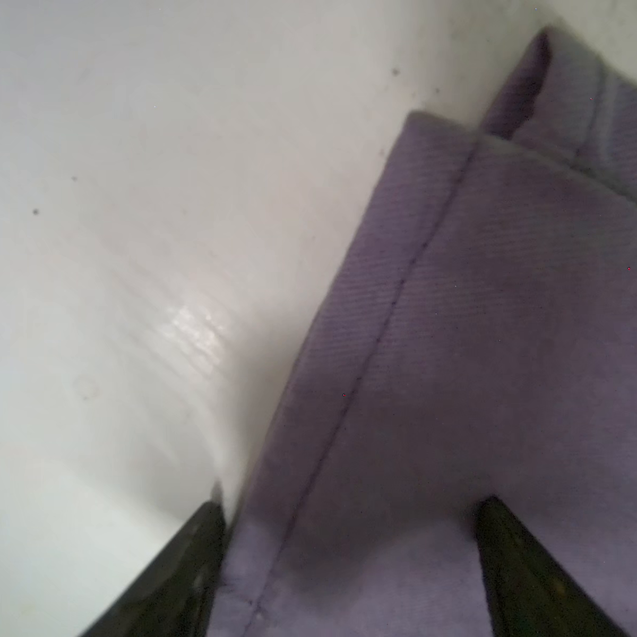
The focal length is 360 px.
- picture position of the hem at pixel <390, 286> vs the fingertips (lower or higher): higher
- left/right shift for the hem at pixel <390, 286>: 0.9 centimeters right
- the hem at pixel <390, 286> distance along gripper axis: 0.7 centimeters
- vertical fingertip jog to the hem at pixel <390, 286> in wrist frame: 5.9 centimeters up
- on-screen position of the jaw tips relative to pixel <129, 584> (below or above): above
